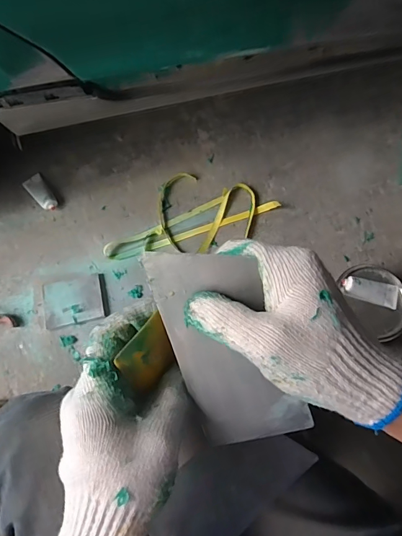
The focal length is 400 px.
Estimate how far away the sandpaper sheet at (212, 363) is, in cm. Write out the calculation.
Opposite edges: (195, 253), (261, 438)
Physical size ≈ 12.8 cm
Size in the image = √((261 - 195)² + (438 - 253)²) = 196 px
Depth = focal length · physical size / size in the image = 400 · 12.8 / 196 = 26.1 cm
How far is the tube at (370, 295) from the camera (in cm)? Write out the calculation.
Opposite edges: (341, 282), (398, 299)
Physical size ≈ 11.4 cm
Size in the image = √((398 - 341)² + (299 - 282)²) = 59 px
Depth = focal length · physical size / size in the image = 400 · 11.4 / 59 = 77.3 cm
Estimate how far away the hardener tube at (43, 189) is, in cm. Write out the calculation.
Opposite edges: (31, 177), (54, 210)
Physical size ≈ 9.4 cm
Size in the image = √((54 - 31)² + (210 - 177)²) = 40 px
Depth = focal length · physical size / size in the image = 400 · 9.4 / 40 = 94.0 cm
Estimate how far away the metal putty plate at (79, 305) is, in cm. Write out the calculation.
Opposite edges: (42, 307), (105, 294)
Physical size ≈ 13.5 cm
Size in the image = √((105 - 42)² + (307 - 294)²) = 64 px
Depth = focal length · physical size / size in the image = 400 · 13.5 / 64 = 84.4 cm
